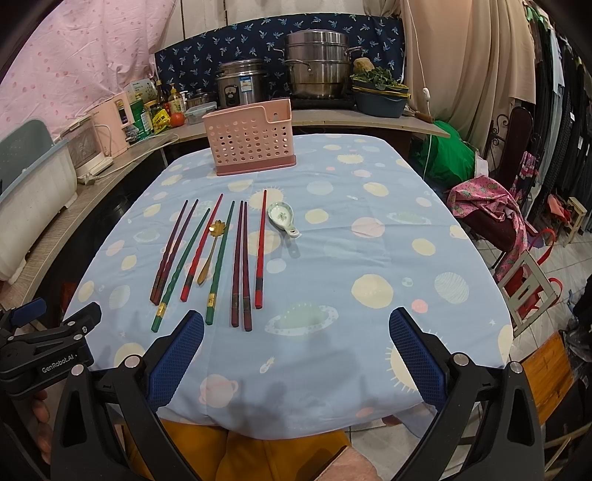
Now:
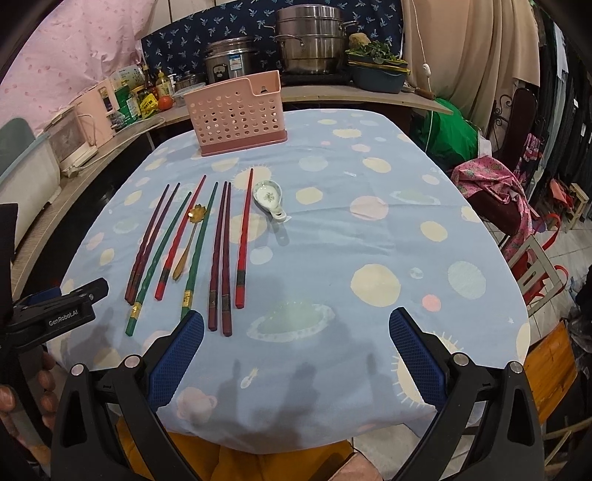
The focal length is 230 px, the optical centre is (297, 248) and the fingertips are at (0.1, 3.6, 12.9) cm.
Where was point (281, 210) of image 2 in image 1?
[294, 228]
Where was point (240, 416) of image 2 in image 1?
[257, 400]
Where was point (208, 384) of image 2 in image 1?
[230, 371]
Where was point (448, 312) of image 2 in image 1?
[434, 314]
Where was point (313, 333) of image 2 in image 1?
[321, 329]
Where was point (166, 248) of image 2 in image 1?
[189, 257]
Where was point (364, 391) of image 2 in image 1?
[363, 378]
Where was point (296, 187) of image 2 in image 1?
[305, 209]
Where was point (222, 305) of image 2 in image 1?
[243, 305]
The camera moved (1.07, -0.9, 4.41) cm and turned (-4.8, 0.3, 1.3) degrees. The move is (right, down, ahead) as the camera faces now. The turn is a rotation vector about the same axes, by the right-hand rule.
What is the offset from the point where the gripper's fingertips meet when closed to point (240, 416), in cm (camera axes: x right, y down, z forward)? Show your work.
Same point in image 1: (257, 400)
Lens distortion: too large to triangulate
Depth ≈ 13.8 cm
Right of the camera ≈ -4.4 cm
Down from the camera ≈ 12.9 cm
From the fingertips = (right, down, depth) − fingertips = (-4.4, 12.9, 13.8) − (0.1, 3.6, 12.9) = (-4.5, 9.3, 0.9) cm
If I closed now, would that point be between the fingertips? no
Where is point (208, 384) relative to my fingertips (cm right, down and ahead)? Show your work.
Same point in image 1: (230, 371)
Lens distortion: too large to triangulate
Depth ≈ 15.5 cm
Right of the camera ≈ -7.3 cm
Down from the camera ≈ 11.2 cm
From the fingertips = (right, down, depth) − fingertips = (-7.3, 11.2, 15.5) − (0.1, 3.6, 12.9) = (-7.4, 7.6, 2.6) cm
If I closed now, would that point be between the fingertips? no
